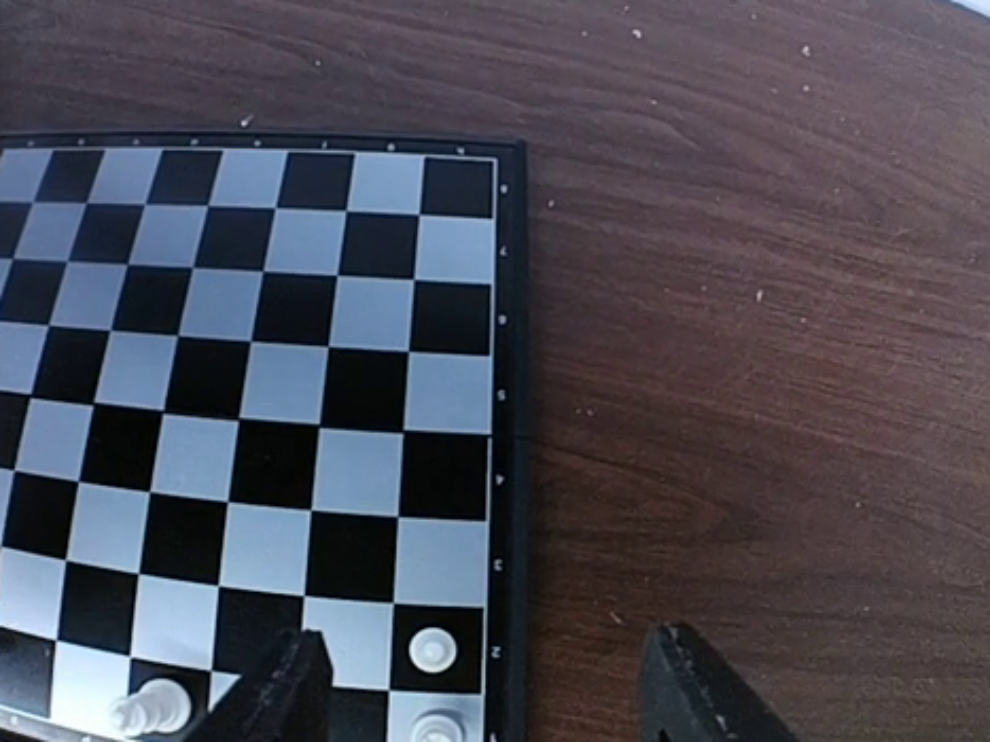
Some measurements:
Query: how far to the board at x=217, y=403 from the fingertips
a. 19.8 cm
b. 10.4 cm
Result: a. 19.8 cm
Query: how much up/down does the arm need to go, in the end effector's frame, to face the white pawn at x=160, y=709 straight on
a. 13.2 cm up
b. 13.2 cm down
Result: b. 13.2 cm down
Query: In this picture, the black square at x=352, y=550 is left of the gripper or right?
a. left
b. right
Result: a. left
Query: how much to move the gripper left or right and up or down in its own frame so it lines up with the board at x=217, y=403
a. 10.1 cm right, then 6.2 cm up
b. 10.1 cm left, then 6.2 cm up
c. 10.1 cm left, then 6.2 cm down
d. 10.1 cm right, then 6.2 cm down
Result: c. 10.1 cm left, then 6.2 cm down
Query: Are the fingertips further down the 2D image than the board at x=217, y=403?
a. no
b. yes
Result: b. yes
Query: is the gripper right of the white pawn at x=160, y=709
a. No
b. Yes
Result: b. Yes
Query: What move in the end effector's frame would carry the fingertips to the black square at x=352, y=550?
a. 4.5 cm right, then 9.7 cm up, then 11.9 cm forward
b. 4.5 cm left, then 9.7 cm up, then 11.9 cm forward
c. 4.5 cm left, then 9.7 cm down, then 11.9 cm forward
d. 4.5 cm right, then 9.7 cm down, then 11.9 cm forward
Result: c. 4.5 cm left, then 9.7 cm down, then 11.9 cm forward
